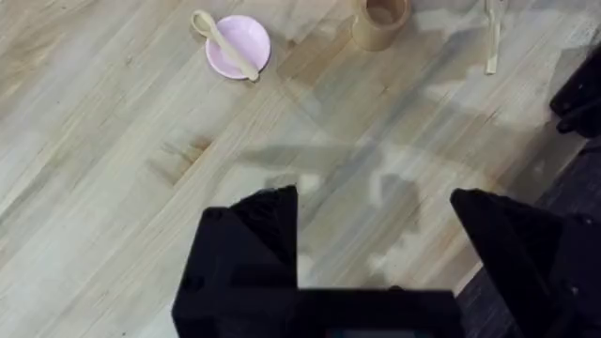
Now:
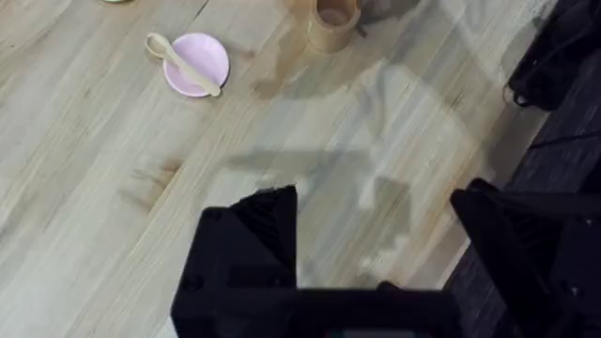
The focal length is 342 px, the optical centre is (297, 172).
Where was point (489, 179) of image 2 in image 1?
[514, 196]
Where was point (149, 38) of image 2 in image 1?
[196, 16]
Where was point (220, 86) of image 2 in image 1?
[258, 71]
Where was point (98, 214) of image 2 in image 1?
[124, 181]
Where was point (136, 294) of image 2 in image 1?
[151, 263]
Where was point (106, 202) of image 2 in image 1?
[134, 170]
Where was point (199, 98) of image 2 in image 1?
[236, 80]
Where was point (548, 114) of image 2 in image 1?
[587, 141]
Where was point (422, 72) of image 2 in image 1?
[462, 82]
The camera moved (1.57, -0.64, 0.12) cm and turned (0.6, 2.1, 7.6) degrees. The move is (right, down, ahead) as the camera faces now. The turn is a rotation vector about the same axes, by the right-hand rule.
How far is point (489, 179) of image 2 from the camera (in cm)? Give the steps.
In image 1: (514, 196)
Lens distortion: small
Corrected for the turn = (514, 196) rotated by (-0.6, -2.1, -7.6) degrees = (498, 172)
Disparity in x = 498 - 489 = 9 px, too small to triangulate
Estimated depth ~ 44.2 cm
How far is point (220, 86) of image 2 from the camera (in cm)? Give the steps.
In image 1: (258, 71)
Lens distortion: small
Corrected for the turn = (258, 71) rotated by (-0.6, -2.1, -7.6) degrees = (233, 81)
Disparity in x = 233 - 220 = 13 px
Pixels from centre = 233 - 297 = -64 px
Depth = (focal length * move right - pixels from centre * move ahead) / disparity = (342 * 1.57 - (-64) * 0.12) / 13 = (536.94 - (-7.68)) / 13 = 544.62 / 13 = 41.9 cm
